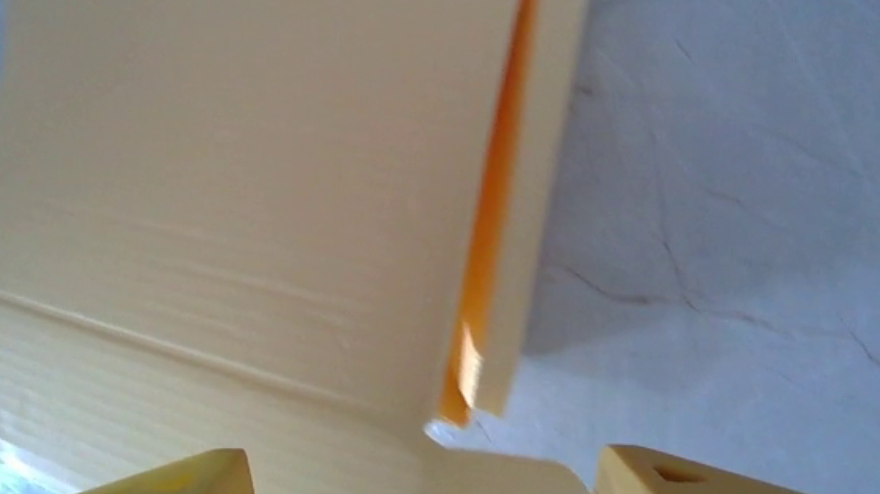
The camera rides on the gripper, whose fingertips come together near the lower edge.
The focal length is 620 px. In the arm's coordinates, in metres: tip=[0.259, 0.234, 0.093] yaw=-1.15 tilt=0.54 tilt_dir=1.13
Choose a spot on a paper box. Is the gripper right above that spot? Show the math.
Paper box: pixel (251, 234)
Where the gripper would land: (461, 436)
Error right in the image ≈ -0.047 m
Error up in the image ≈ 0.035 m
Image right, in the arm's axes = (cos(yaw), sin(yaw)) = (cos(-1.15), sin(-1.15)) = (0.408, -0.913)
Image up, in the arm's axes = (-sin(yaw), cos(yaw)) = (0.913, 0.408)
Move = error right × image right + error up × image up = -0.047 × (0.408, -0.913) + 0.035 × (0.913, 0.408) = (0.013, 0.057) m
Target = tip + move = (0.259, 0.234) + (0.013, 0.057) = (0.272, 0.291) m
Length of the move = √(0.013² + 0.057²) = 0.058 m
Lined up (within 0.02 m)? 0.058 ≥ 0.02, so no
